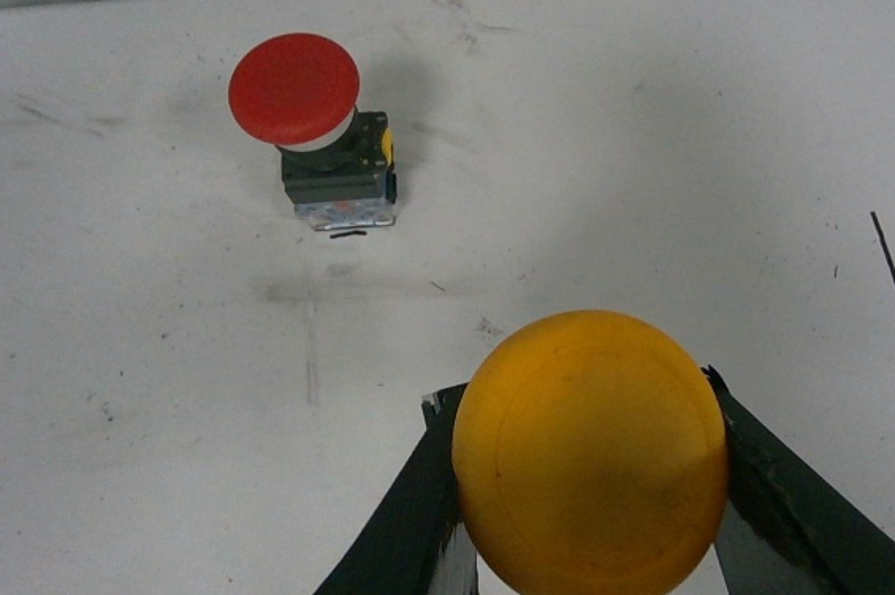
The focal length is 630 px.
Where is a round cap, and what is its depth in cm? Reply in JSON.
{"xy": [293, 89], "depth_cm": 18.3}
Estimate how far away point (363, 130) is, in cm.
21.2
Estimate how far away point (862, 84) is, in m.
0.270
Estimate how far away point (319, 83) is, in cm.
18.4
